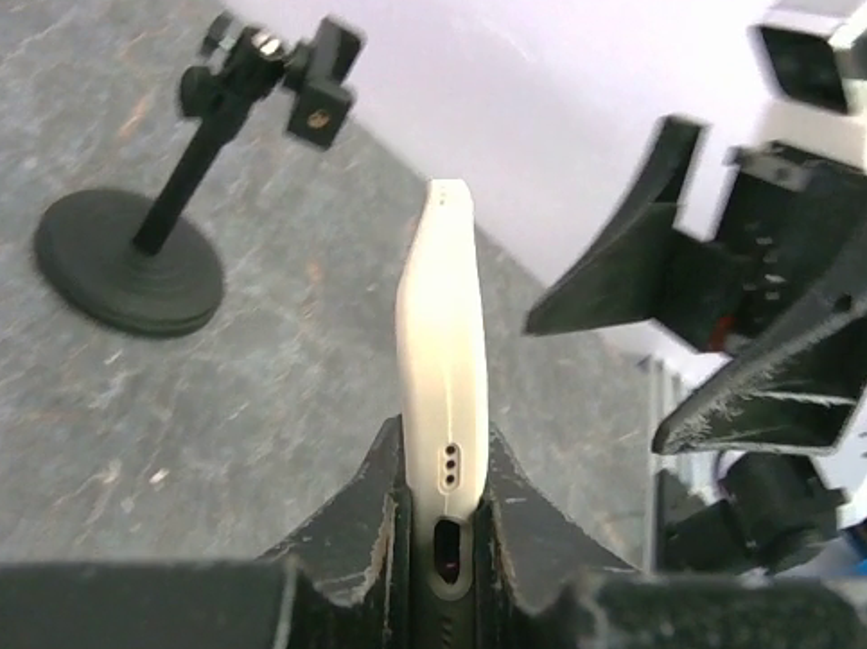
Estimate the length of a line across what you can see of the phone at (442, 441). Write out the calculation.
Actual span: about 1.2 cm
Endpoints: (404, 443), (487, 440)
Apparent span = sqrt((487 - 404)^2 + (443 - 440)^2) = 83 px
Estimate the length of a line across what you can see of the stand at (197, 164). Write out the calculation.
Actual span: about 18.5 cm
Endpoints: (92, 317), (283, 41)
Apparent span = sqrt((283 - 92)^2 + (317 - 41)^2) = 336 px
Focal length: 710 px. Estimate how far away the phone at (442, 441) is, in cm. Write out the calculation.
Distance from the camera = focal length * actual span / apparent span = 710 * 1.2 / 83 = 10.3 cm
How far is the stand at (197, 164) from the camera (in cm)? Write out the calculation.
Distance from the camera = focal length * actual span / apparent span = 710 * 18.5 / 336 = 39.1 cm
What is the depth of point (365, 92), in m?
0.782
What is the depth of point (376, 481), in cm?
10.8
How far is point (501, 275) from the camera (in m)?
0.756
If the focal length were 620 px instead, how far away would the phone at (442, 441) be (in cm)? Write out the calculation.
Distance from the camera = focal length * actual span / apparent span = 620 * 1.2 / 83 = 9.0 cm
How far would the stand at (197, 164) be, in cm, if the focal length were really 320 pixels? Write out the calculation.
Distance from the camera = focal length * actual span / apparent span = 320 * 18.5 / 336 = 17.6 cm
